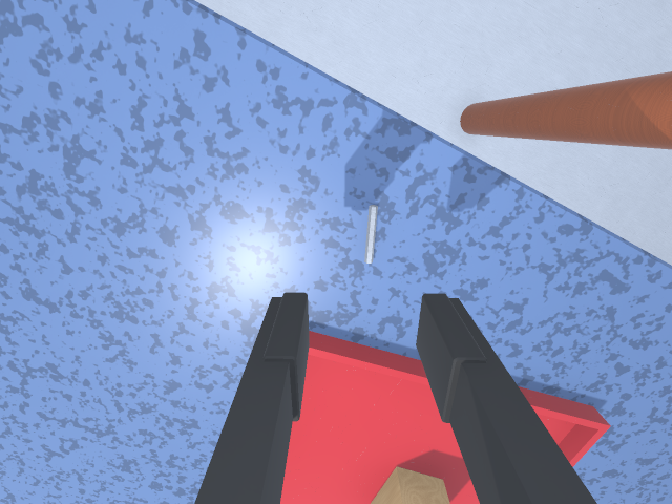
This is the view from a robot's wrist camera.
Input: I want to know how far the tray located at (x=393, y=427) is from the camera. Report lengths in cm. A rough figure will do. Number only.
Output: 23
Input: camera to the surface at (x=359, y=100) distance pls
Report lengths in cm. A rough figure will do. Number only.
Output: 15
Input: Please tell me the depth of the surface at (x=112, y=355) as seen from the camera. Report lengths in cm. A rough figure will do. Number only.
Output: 22
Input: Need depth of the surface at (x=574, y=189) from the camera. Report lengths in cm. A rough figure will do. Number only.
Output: 104
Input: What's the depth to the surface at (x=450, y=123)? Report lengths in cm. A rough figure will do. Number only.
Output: 97
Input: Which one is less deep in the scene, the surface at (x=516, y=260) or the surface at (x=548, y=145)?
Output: surface at (x=516, y=260)
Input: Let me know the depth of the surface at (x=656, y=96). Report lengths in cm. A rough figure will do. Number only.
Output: 36
